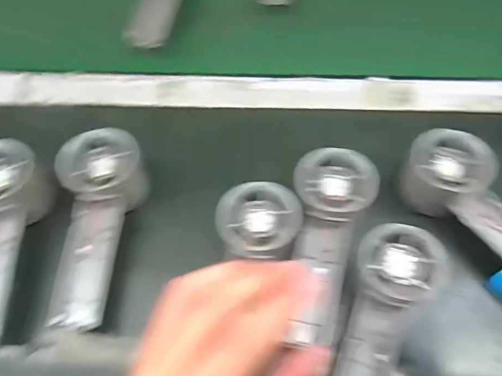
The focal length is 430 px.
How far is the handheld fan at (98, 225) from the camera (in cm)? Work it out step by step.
Opposite edges: (104, 127), (92, 329)
Actual span ≈ 17.2 cm
Span in the image = √((104 - 92)² + (329 - 127)²) = 202 px
Depth = focal length × actual span / span in the image = 430 × 17.2 / 202 = 36.6 cm
